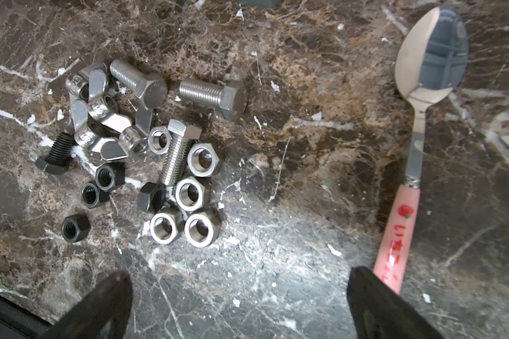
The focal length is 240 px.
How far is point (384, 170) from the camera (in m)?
0.156
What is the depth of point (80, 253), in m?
0.227
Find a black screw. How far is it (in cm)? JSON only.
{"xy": [53, 162], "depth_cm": 21.8}
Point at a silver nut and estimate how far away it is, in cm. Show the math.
Pixel: (202, 149)
Endpoints: (187, 160), (222, 160)
Apparent span = 222 − 187 = 35 px
Real span ≈ 2.6 cm
Depth = focal length × real span / apparent span = 240 × 2.6 / 35 = 17.8 cm
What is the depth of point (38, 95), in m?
0.243
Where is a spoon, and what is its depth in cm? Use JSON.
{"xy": [434, 50], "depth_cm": 13.2}
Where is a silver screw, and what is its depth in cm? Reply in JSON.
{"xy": [225, 98], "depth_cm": 16.2}
